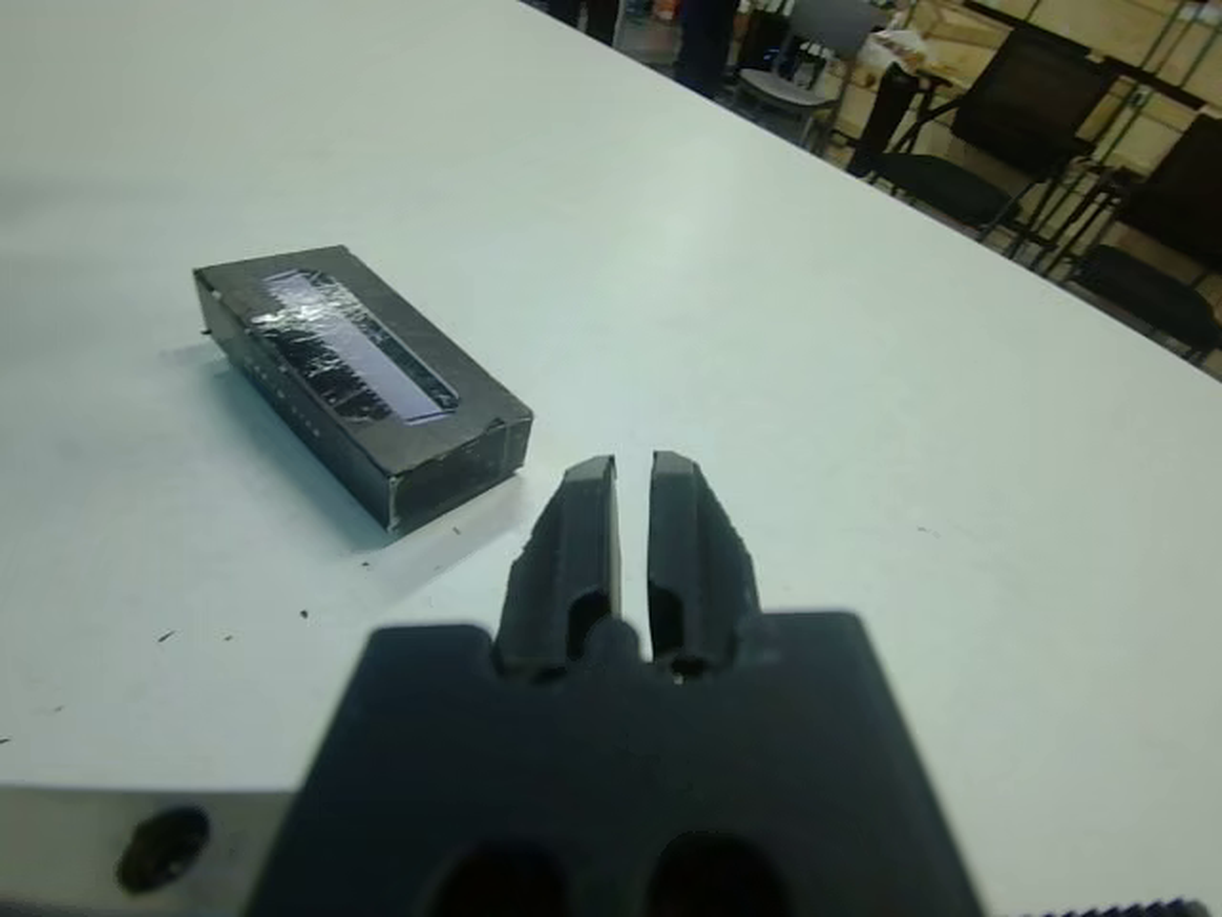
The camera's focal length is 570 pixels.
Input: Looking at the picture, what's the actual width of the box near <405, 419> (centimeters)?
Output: I'd say 6.1cm.
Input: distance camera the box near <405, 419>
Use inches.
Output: Approximately 6.9in.
